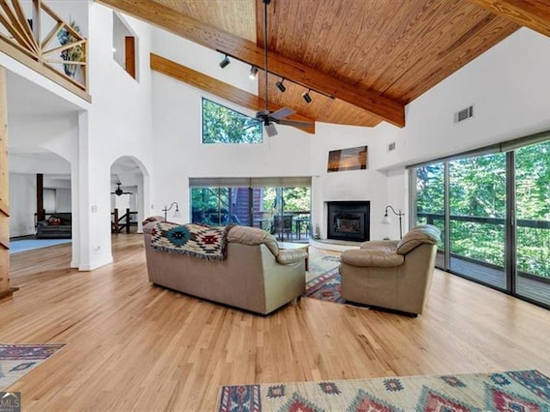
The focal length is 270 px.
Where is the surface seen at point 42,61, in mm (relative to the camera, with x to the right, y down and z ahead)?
(-3181, -1975, 3580)

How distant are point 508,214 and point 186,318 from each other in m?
4.17

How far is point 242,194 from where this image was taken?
8.09 metres

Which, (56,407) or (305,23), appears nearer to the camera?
(56,407)

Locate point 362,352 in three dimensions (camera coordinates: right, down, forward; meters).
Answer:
(0.69, 1.16, 2.12)

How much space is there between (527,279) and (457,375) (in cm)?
248

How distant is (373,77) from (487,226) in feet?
9.32

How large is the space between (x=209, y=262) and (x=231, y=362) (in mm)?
1219

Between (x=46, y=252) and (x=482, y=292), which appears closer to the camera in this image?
(x=482, y=292)

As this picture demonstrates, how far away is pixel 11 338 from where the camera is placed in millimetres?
2282

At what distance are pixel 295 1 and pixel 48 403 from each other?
4.32 meters

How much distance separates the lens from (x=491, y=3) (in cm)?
231

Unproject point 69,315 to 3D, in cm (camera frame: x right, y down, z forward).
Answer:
(-215, 115, 275)

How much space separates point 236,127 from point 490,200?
633 centimetres

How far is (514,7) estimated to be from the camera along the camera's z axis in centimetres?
228

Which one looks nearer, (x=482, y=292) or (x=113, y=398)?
(x=113, y=398)

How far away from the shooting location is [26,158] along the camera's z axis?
7432 mm

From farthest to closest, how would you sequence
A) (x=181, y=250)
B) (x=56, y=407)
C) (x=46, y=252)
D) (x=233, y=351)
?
(x=46, y=252) > (x=181, y=250) > (x=233, y=351) > (x=56, y=407)

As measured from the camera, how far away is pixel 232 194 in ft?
26.5

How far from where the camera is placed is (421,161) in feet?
16.5

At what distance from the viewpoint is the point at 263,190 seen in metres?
8.07

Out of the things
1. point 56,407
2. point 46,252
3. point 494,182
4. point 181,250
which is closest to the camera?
point 56,407

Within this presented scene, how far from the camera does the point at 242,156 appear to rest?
7.84 meters
